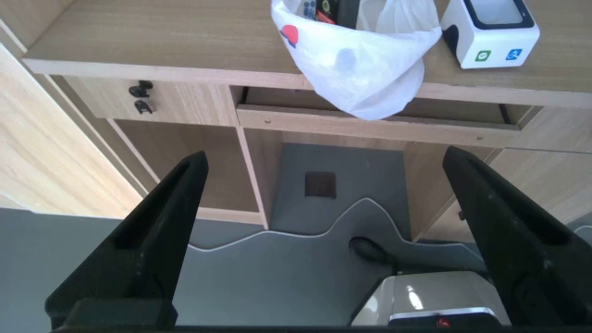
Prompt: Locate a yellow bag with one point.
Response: I can't see the yellow bag here.

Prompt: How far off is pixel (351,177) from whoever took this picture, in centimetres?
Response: Somewhere near 120.1 cm.

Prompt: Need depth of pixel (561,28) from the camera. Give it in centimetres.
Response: 51.9 cm from the camera.

